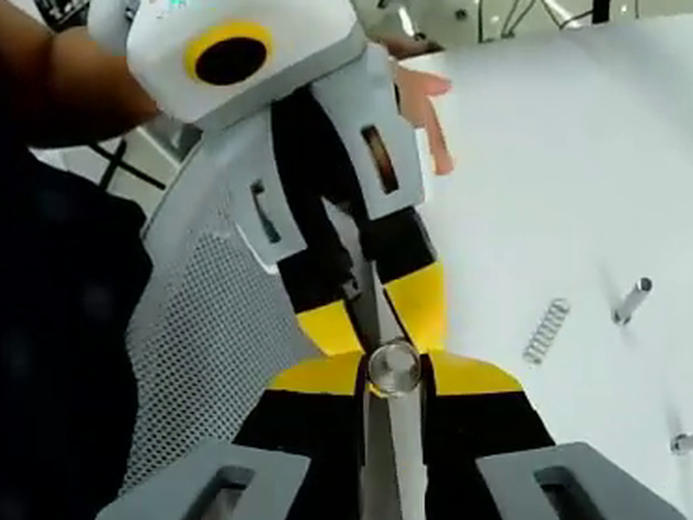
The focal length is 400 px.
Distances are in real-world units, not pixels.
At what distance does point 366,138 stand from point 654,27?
24.76 inches

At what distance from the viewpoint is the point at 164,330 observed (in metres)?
0.208

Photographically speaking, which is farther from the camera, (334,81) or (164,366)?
(164,366)

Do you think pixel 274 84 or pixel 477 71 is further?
pixel 477 71

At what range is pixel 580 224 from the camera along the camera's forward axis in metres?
0.304

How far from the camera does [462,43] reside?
1.815m

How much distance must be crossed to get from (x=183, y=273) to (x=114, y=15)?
0.157 m

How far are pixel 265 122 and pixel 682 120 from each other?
457 millimetres

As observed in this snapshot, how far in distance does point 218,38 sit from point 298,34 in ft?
0.083

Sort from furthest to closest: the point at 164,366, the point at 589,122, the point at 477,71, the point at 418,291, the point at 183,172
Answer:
the point at 477,71 > the point at 589,122 > the point at 183,172 > the point at 164,366 > the point at 418,291

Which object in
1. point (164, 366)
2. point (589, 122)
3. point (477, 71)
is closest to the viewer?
point (164, 366)

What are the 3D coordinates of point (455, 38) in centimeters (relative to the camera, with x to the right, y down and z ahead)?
(59.4, -120.6, 187.3)

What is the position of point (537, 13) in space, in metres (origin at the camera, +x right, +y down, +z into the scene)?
(1.129, -1.419, 1.812)

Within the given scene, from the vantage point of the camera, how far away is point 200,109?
0.125m

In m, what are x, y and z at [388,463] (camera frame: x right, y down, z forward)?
(0.026, 0.150, 0.262)

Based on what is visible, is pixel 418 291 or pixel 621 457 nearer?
pixel 418 291

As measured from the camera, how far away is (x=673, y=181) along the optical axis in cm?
28.6

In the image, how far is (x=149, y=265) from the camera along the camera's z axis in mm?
205

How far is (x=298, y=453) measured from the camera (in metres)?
0.070

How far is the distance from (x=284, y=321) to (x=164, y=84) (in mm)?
204

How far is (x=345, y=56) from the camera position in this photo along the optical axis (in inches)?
4.96

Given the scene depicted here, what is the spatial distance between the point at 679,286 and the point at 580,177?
5.70 inches

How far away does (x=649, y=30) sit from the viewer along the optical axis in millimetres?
403
